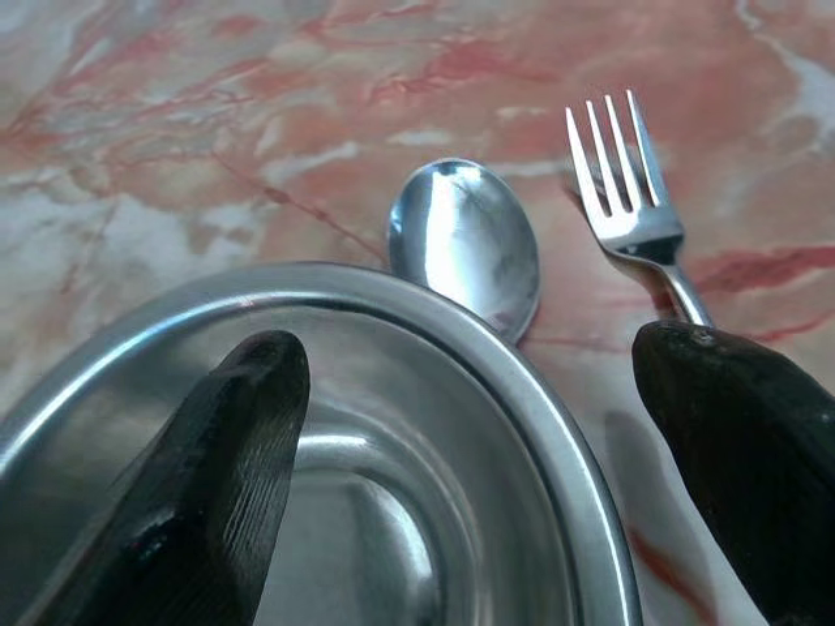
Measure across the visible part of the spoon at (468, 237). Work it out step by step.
Physical size ≈ 4.4 cm
Opposite edges: (399, 197), (540, 279)
Apparent size = √((540 - 399)² + (279 - 197)²) = 163 px
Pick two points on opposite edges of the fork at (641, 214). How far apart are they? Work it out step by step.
Physical size ≈ 2.2 cm
Opposite edges: (594, 233), (671, 204)
Apparent size = √((671 - 594)² + (233 - 204)²) = 82 px
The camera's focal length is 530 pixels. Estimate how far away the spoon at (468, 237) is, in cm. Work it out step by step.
Distance from the camera = focal length · physical size / apparent size = 530 · 4.4 / 163 = 14.3 cm
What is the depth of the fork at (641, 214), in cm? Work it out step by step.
Distance from the camera = focal length · physical size / apparent size = 530 · 2.2 / 82 = 14.2 cm
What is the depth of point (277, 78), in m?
0.23
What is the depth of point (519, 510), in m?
0.09
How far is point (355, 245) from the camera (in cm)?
16.8
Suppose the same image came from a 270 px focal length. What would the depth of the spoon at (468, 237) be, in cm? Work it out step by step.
Distance from the camera = focal length · physical size / apparent size = 270 · 4.4 / 163 = 7.3 cm
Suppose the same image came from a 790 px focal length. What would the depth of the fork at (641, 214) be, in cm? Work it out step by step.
Distance from the camera = focal length · physical size / apparent size = 790 · 2.2 / 82 = 21.2 cm
